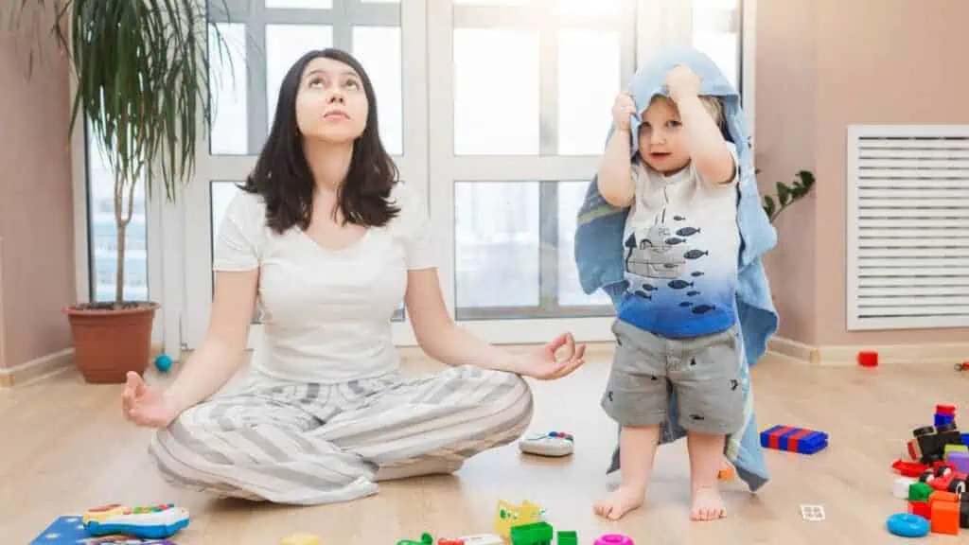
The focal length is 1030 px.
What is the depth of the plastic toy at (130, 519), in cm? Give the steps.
Opposite edges: (83, 523), (189, 521)
Actual span ≈ 17.2 cm
Span in the image = sqrt((189 - 83)^2 + (523 - 521)^2) = 106 px
Depth = focal length * actual span / span in the image = 1030 * 17.2 / 106 = 167.1 cm
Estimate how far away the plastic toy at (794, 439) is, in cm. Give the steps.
Opposite edges: (759, 434), (828, 444)
Actual span ≈ 15.7 cm
Span in the image = sqrt((828 - 759)^2 + (444 - 434)^2) = 70 px
Depth = focal length * actual span / span in the image = 1030 * 15.7 / 70 = 231.0 cm
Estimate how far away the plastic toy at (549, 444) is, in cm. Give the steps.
Opposite edges: (518, 444), (574, 444)
Actual span ≈ 12.5 cm
Span in the image = 574 - 518 = 56 px
Depth = focal length * actual span / span in the image = 1030 * 12.5 / 56 = 229.9 cm
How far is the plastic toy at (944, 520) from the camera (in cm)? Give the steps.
Opposite edges: (944, 501), (944, 534)
Actual span ≈ 5.4 cm
Span in the image = 534 - 501 = 33 px
Depth = focal length * actual span / span in the image = 1030 * 5.4 / 33 = 168.5 cm
